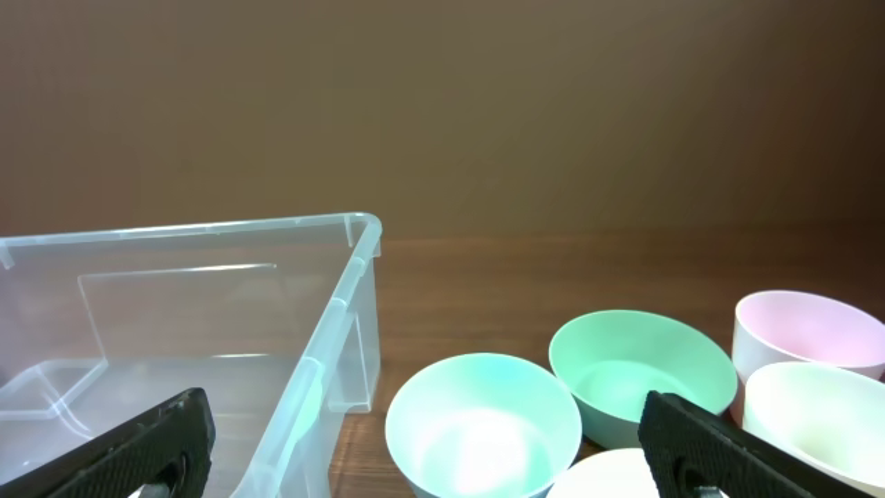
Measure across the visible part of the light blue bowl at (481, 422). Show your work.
Real size ≈ 11.8 cm
Edges: (385, 425), (580, 425)
Size in pixels = 580 - 385 = 195 px
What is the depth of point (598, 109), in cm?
54.8
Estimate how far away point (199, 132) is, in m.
0.599
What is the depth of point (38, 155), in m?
0.634
